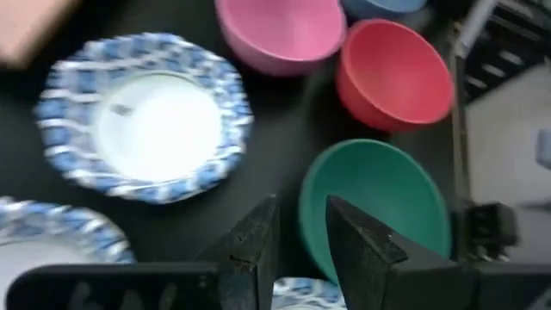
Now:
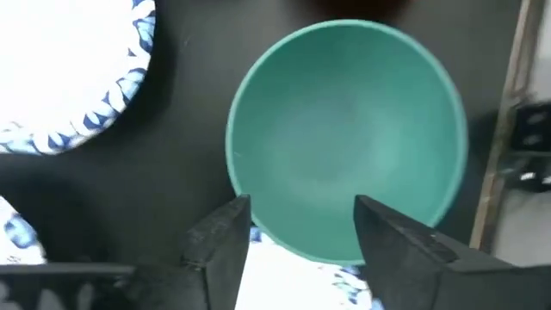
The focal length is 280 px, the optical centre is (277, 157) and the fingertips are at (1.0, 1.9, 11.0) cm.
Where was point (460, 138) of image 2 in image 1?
[443, 223]
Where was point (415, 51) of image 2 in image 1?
[409, 161]
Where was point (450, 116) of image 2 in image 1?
[435, 209]
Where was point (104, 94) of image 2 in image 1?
[208, 167]
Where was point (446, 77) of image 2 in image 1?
[430, 180]
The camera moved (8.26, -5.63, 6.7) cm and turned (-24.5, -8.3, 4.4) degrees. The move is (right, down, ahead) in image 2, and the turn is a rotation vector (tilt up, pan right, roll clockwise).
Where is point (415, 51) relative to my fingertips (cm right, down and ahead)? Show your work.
In image 1: (409, 161)
Lens distortion: small
Without the rotation = (409, 161) rotated by (24.5, 8.3, -4.4) degrees = (476, 14)
Shift in x = 476 - 415 = 61 px
Pixels from centre = 476 - 277 = 199 px
Depth = (focal length * move right - pixels from centre * move ahead) / shift = (280 * 8.26 - 199 * 6.7) / 61 = (2312.8 - 1333.3) / 61 = 979.5 / 61 = 16.1 cm
Right of the camera = (x - centre x) * depth / focal length = (415 - 277) * 16.1 / 280 = 7.9 cm
Down from the camera = (y - centre y) * depth / focal length = (51 - 157) * 16.1 / 280 = -6.1 cm
Offset = (right, down, depth) - fingertips = (7.9, -6.1, 16.1) - (1.0, 1.9, 11.0) = (6.9, -8.0, 5.1) cm
Between the fingers? no
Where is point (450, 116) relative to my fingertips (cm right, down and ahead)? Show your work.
In image 1: (435, 209)
Lens distortion: small
Without the rotation = (435, 209) rotated by (24.5, 8.3, -4.4) degrees = (498, 70)
Shift in x = 498 - 450 = 48 px
Pixels from centre = 498 - 277 = 221 px
Depth = (focal length * move right - pixels from centre * move ahead) / shift = (280 * 8.26 - 221 * 6.7) / 48 = (2312.8 - 1480.7) / 48 = 832.1 / 48 = 17.3 cm
Right of the camera = (x - centre x) * depth / focal length = (450 - 277) * 17.3 / 280 = 10.7 cm
Down from the camera = (y - centre y) * depth / focal length = (116 - 157) * 17.3 / 280 = -2.5 cm
Offset = (right, down, depth) - fingertips = (10.7, -2.5, 17.3) - (1.0, 1.9, 11.0) = (9.7, -4.4, 6.3) cm
Between the fingers? no
